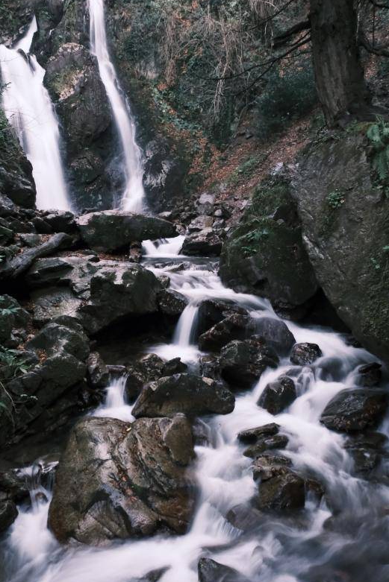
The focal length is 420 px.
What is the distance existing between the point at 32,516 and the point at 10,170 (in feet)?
32.9

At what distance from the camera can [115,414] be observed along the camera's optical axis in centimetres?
565

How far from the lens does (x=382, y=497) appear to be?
4362 mm

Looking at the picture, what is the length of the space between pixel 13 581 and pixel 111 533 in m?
0.95

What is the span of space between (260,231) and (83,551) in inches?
248

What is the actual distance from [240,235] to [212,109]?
11.4 metres

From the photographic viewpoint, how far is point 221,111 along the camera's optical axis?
59.2ft

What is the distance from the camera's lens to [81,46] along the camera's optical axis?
62.3ft

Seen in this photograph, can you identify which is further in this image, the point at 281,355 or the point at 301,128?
the point at 301,128

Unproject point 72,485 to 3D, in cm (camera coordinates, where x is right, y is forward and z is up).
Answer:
(-122, 420, -194)

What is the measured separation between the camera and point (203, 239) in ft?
38.2

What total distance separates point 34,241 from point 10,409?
16.6 feet

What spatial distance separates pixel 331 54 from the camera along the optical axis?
666cm

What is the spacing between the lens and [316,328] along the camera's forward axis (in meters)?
7.83

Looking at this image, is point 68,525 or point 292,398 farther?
point 292,398

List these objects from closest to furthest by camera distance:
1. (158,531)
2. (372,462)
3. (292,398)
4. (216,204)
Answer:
(158,531) < (372,462) < (292,398) < (216,204)

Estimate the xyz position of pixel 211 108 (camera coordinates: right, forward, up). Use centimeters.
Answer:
(72, 1800, 777)

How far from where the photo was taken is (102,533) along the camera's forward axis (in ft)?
12.8

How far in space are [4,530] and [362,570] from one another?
3.31 meters

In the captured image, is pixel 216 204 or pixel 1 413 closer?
pixel 1 413

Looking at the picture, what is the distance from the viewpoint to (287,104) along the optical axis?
15.7m

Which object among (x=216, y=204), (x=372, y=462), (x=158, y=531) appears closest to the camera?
(x=158, y=531)

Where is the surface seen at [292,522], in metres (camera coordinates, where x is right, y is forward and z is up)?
(0.94, 4.08, -2.22)
